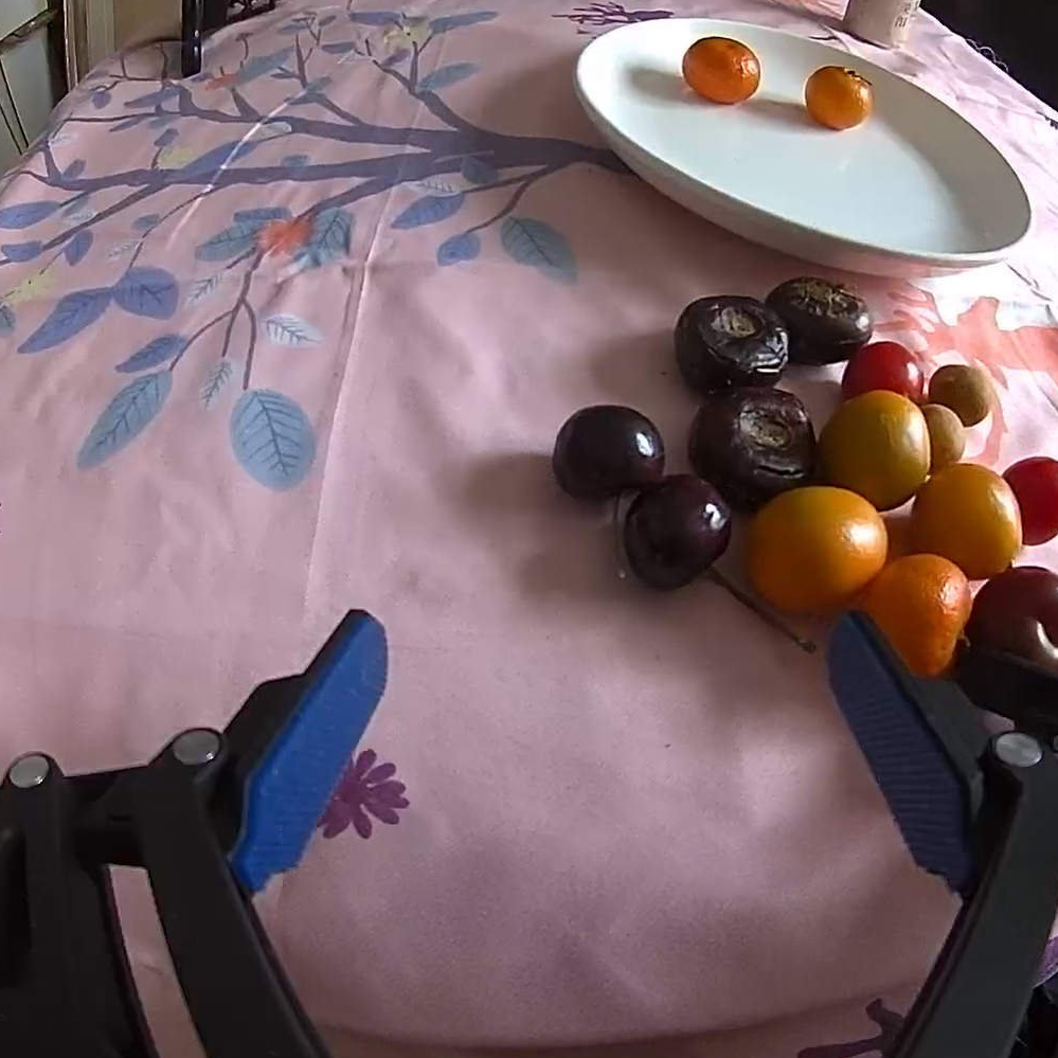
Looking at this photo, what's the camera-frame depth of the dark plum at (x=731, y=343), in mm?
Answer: 211 mm or so.
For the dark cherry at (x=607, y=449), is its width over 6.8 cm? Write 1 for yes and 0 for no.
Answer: 0
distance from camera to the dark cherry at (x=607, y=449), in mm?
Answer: The depth is 178 mm.
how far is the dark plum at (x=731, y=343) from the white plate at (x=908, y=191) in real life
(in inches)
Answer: Roughly 8 in.
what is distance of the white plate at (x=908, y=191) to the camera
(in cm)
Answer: The camera is 32 cm from the white plate at (x=908, y=191).
